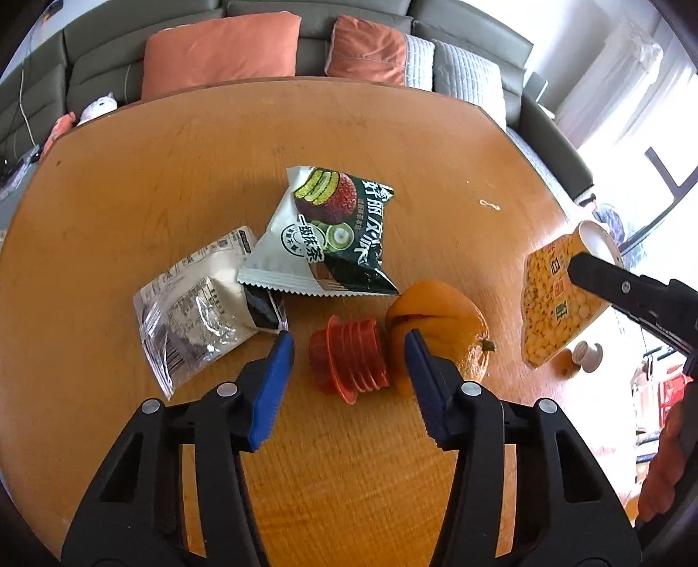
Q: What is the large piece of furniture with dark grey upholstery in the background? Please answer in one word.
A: Sofa
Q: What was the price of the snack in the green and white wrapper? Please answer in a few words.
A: The photo cannot show that.
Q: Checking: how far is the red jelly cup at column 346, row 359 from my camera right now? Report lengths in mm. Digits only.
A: 117
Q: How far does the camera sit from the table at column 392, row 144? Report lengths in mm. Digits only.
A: 258
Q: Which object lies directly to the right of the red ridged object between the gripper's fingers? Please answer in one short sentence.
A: A round orange fruit lies directly to the right of it.
